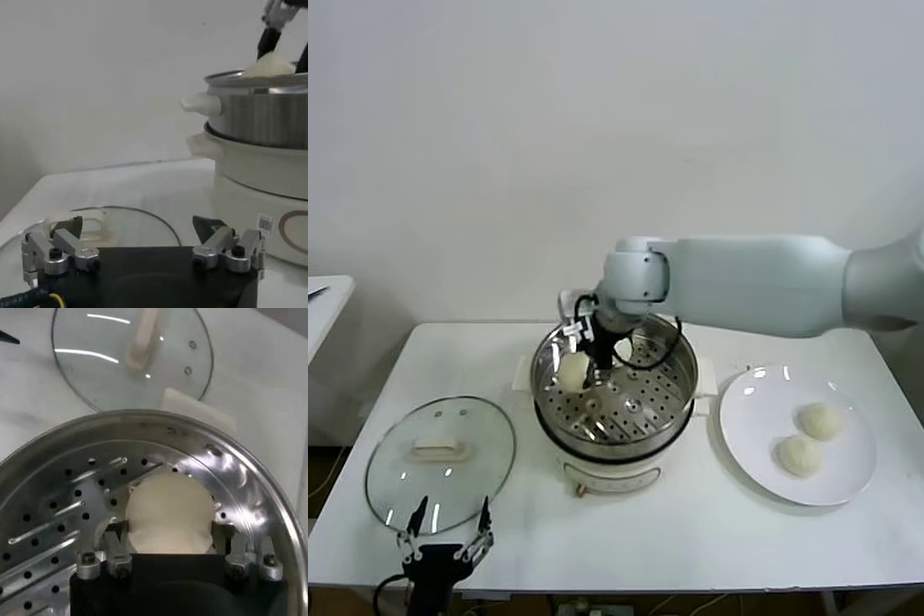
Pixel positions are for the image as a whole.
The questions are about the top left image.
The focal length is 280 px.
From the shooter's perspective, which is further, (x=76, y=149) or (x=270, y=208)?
(x=76, y=149)

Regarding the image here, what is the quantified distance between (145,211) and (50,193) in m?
0.249

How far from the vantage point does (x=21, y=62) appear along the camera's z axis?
25.74 inches

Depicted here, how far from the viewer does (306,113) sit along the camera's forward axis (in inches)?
10.73

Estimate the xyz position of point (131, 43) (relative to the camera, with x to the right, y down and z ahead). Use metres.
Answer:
(-0.054, -0.263, 0.653)

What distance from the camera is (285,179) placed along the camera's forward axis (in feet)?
1.004

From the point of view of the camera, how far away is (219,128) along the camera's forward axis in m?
0.369

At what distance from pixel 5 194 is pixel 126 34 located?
0.555 m

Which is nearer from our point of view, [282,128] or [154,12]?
[282,128]

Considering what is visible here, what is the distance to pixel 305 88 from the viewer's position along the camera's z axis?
26.7 centimetres

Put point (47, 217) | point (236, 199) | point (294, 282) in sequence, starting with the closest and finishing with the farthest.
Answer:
point (294, 282) < point (236, 199) < point (47, 217)

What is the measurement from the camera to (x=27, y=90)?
67.4cm

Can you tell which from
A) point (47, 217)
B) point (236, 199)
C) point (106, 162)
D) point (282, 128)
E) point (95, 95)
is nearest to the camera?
point (282, 128)

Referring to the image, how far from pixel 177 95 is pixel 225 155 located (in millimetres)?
363

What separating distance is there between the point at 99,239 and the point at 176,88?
447 mm

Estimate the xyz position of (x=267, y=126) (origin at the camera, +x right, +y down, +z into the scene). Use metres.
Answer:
(0.117, -0.028, 0.300)

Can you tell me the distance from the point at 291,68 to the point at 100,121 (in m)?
0.464

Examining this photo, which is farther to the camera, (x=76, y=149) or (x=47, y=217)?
(x=76, y=149)

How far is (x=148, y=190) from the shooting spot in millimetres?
581

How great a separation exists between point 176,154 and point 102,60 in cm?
30.4

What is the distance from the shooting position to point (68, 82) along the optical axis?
0.673 meters

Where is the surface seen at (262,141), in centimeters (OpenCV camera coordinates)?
(11.5, -1.4, 31.0)

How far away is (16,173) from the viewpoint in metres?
0.739
